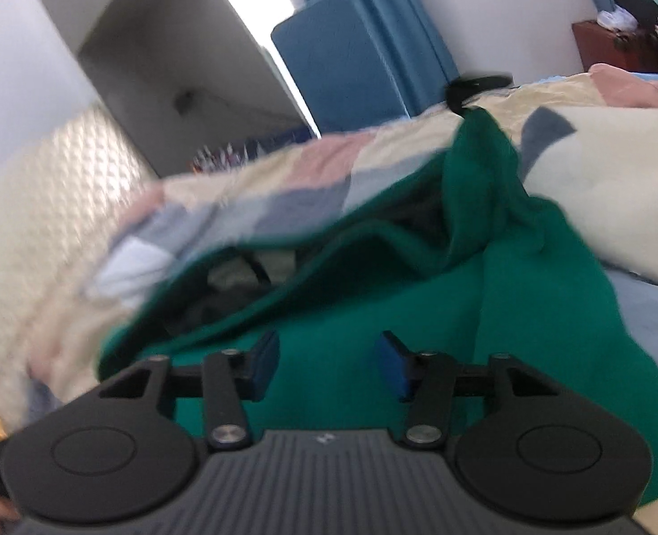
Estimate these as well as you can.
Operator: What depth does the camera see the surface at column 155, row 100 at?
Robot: Approximately 116.5 cm.
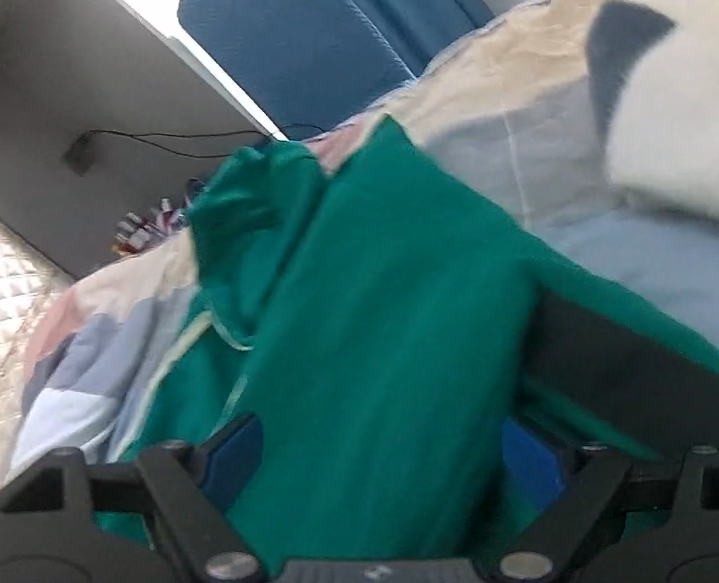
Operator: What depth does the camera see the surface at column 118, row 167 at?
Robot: Approximately 132.5 cm.
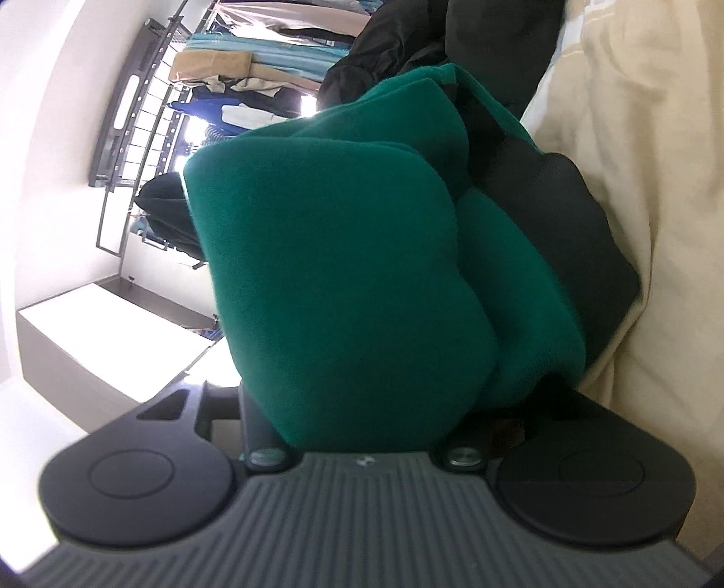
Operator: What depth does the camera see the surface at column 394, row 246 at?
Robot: Approximately 6.9 cm.
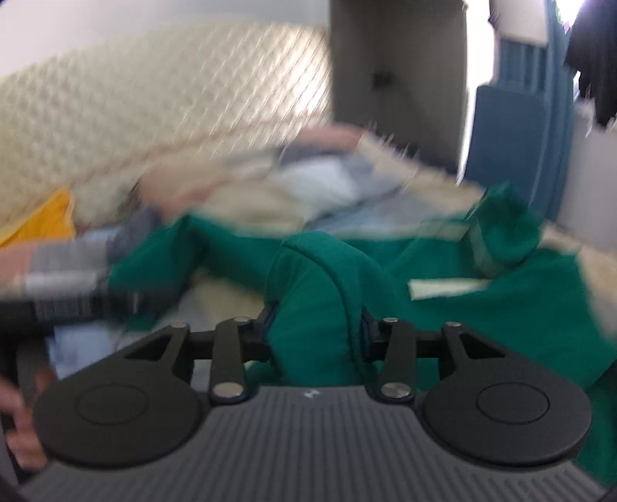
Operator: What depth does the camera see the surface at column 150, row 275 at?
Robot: Approximately 35.8 cm.
